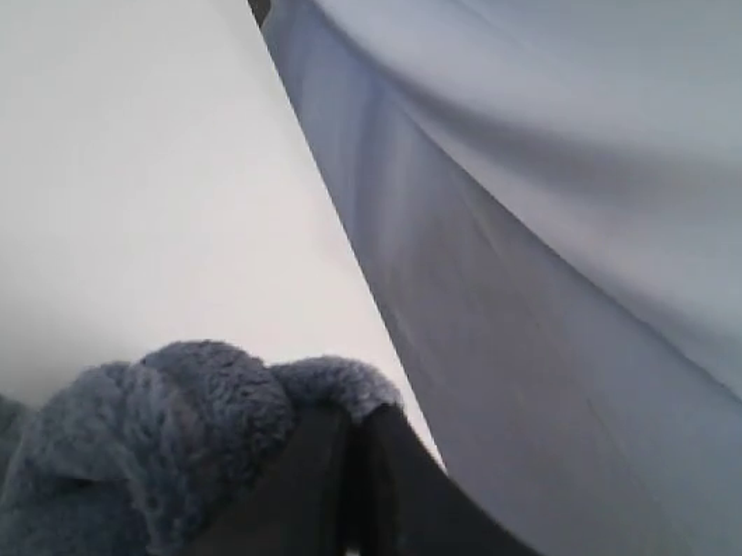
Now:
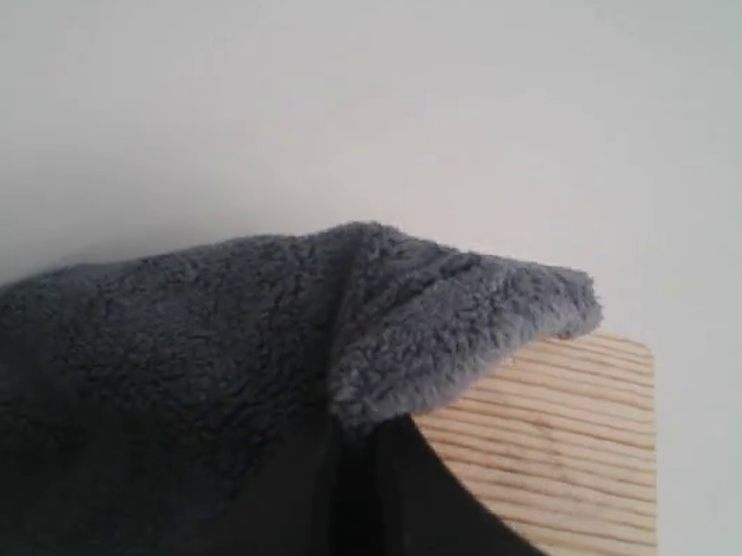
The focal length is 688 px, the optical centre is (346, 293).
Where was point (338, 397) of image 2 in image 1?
moved
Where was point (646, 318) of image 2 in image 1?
out of view
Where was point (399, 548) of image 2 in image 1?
on the gripper
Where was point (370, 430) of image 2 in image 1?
on the gripper
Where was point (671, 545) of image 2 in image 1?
out of view
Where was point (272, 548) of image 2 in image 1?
on the gripper
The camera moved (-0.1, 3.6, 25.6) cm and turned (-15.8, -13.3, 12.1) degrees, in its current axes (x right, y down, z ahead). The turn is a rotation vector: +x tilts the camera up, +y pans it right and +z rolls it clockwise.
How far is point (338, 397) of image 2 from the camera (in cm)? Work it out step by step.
Match in image 1: it moved, so can't triangulate
Estimated depth ≈ 11.3 cm
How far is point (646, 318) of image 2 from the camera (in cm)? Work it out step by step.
Match in image 1: out of view, so can't triangulate
Estimated depth ≈ 24.0 cm
